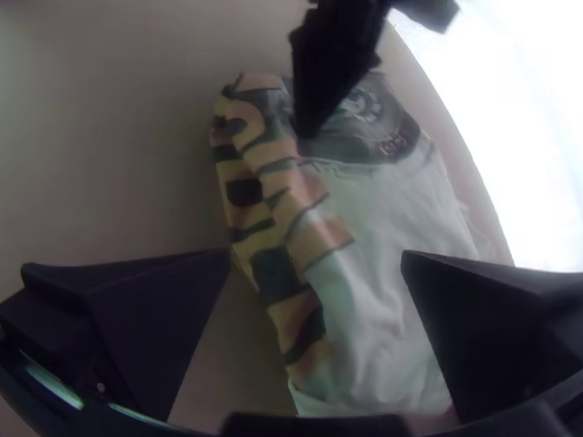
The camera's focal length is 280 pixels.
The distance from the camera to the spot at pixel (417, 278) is 9 cm.
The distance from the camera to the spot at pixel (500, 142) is 45 cm.
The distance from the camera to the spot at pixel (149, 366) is 6 cm.
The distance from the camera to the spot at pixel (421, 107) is 34 cm.
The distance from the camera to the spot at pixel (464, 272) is 6 cm.
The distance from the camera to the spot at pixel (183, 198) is 18 cm.
